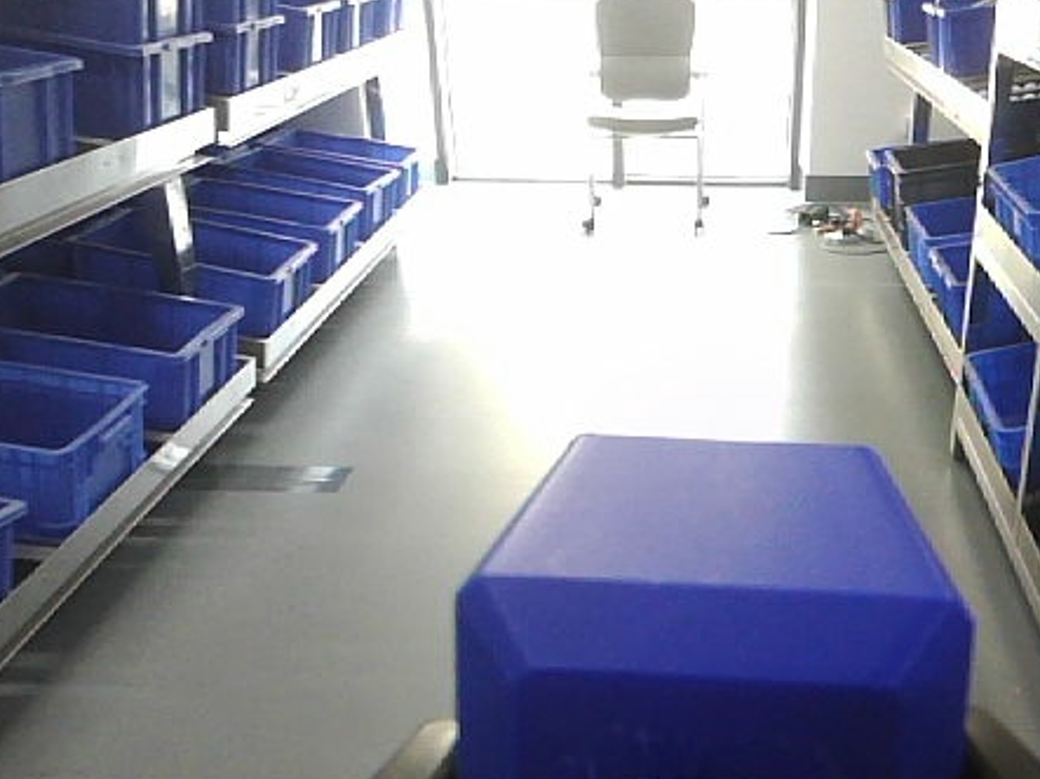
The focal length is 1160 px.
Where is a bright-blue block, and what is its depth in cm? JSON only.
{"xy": [710, 688], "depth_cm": 9.3}
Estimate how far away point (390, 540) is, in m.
2.337
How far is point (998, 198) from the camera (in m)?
2.250
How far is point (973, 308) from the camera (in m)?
2.571
